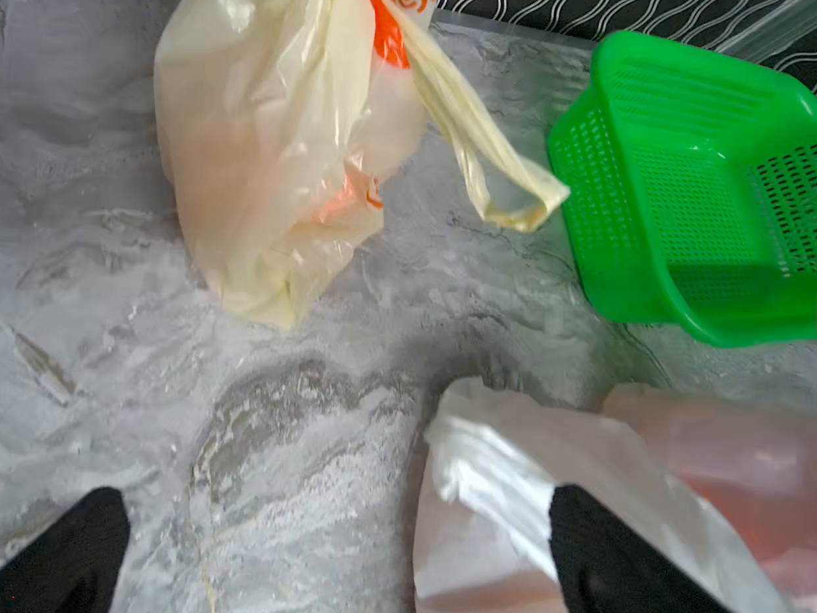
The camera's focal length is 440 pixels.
Q1. Sideways and up-down adjustment to point the claw at the yellowish bag at x=302, y=69, in inches? Format: JSON Count right and down as positive.
A1. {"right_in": -0.7, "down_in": -2.8}

Q2. What would it take, sideways and vertically, for the arm to point at the white bag at x=473, y=584, in inches? Format: JSON Positive means right and down.
A2. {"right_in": 2.9, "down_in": 6.8}

Q3. Robot, how far forward along the gripper's axis is the yellowish bag at x=302, y=69 from your fingertips, in inches? Format: JSON
A3. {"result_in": 5.9}

Q4. I want to know how far the white bag at x=473, y=584 is from the camera. Give it in inches. Format: JSON
A4. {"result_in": 9.7}

